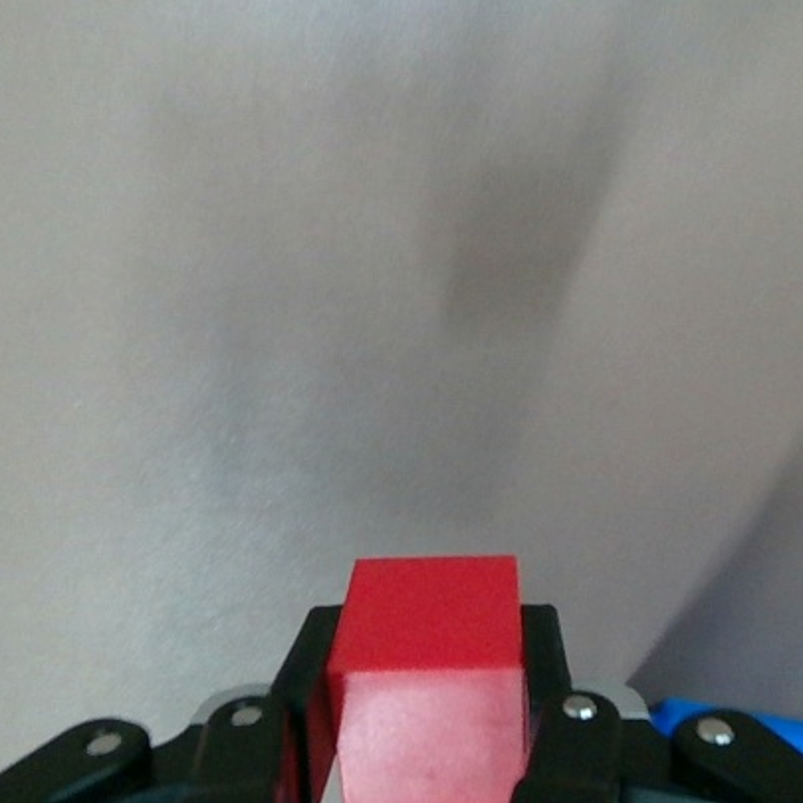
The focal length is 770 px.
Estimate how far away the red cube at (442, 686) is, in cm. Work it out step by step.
Real size ≈ 3.4 cm
Edge pixels: (330, 689), (526, 685)
Apparent size = √((526 − 330)² + (689 − 685)²) = 196 px
Depth = focal length × real size / apparent size = 770 × 3.4 / 196 = 13.4 cm
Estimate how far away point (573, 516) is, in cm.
27.9
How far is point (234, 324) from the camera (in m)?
0.24
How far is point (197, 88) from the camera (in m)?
0.21
